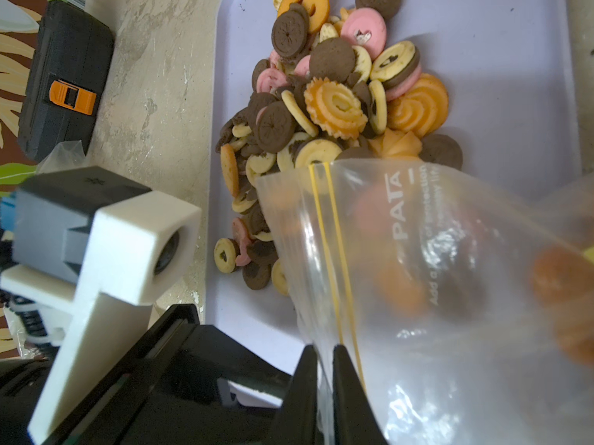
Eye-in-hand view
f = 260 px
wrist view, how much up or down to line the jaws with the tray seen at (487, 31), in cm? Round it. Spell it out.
Eleven centimetres up.
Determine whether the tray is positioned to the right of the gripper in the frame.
Yes.
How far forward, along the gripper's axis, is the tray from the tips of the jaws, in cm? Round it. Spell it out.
Twelve centimetres.
